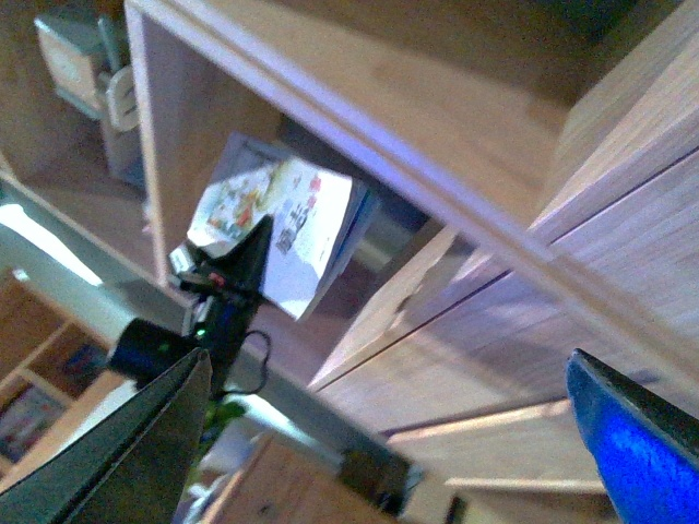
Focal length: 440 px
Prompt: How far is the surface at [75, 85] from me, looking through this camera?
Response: Approx. 0.517 m.

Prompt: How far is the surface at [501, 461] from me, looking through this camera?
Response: Approx. 0.626 m.

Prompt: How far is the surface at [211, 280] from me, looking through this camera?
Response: Approx. 0.420 m.

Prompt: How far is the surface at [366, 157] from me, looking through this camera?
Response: Approx. 0.315 m.

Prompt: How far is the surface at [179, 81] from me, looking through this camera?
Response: Approx. 0.419 m.

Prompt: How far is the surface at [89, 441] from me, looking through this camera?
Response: Approx. 0.070 m.

